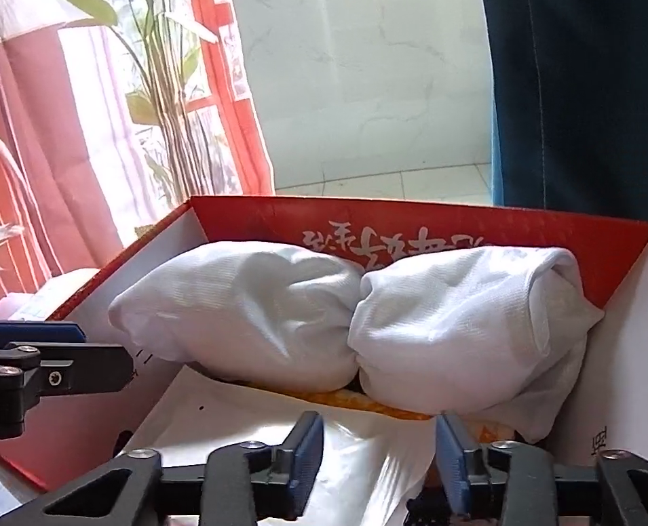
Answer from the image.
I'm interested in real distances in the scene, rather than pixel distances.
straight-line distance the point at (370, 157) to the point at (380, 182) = 12 cm
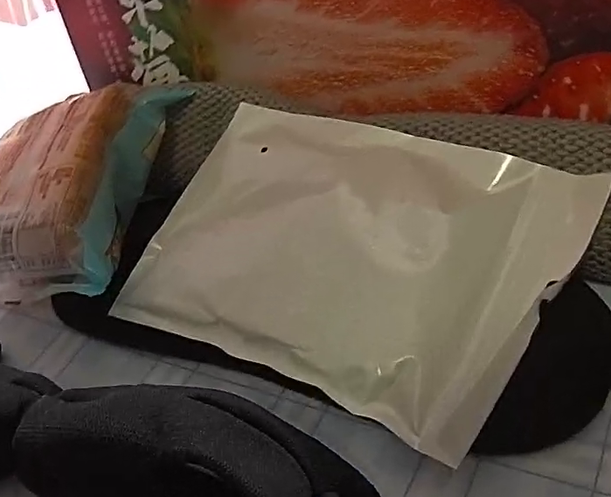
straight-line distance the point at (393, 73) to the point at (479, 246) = 9 cm
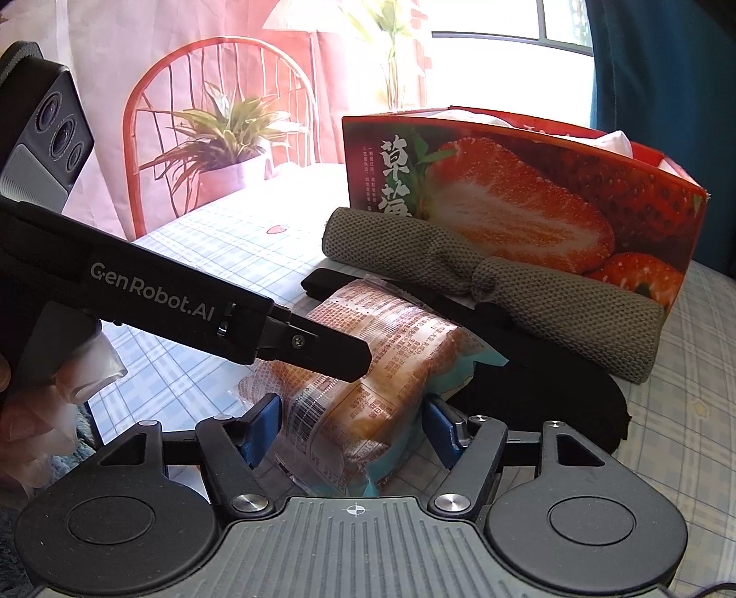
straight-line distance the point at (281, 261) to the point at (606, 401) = 30 cm
